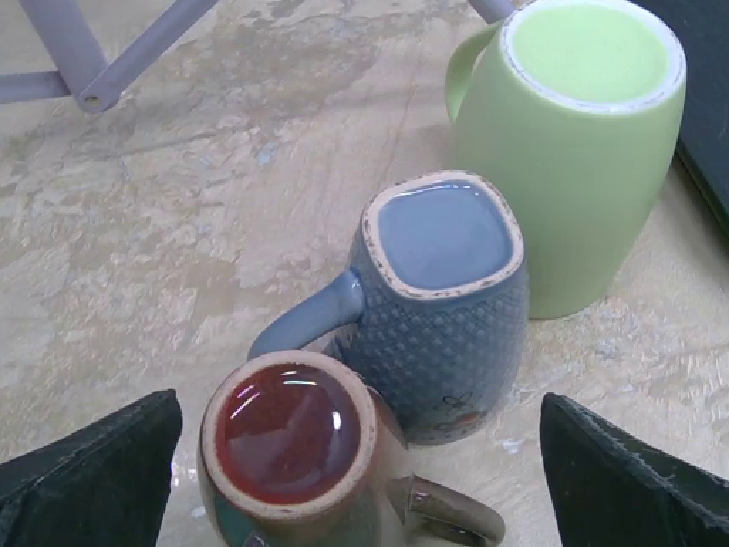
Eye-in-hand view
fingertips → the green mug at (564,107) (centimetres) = 10
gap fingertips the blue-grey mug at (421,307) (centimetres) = 3
